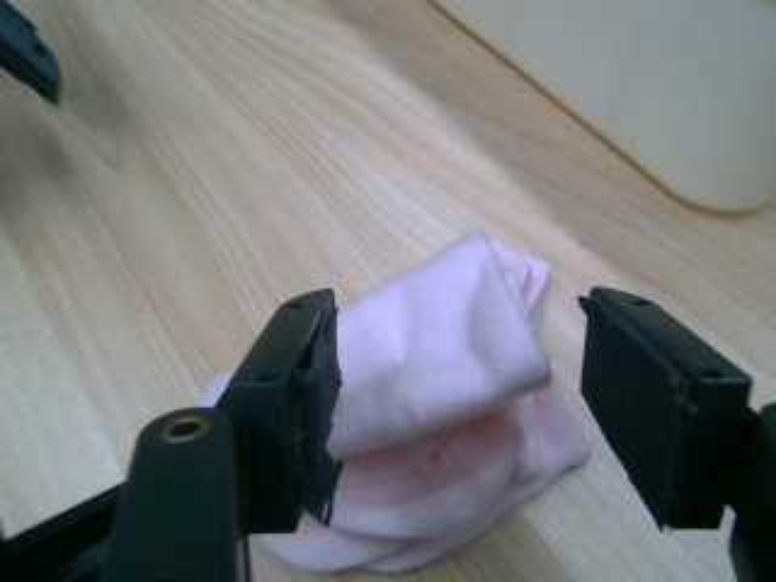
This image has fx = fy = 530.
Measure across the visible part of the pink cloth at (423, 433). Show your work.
Real size ≈ 6.5 cm
Edge pixels: (350, 307), (481, 531)
Size in the image = √((481 - 350)² + (531 - 307)²) = 259 px
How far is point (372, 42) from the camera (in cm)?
23.5
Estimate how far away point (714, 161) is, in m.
0.164
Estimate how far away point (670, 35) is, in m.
0.149
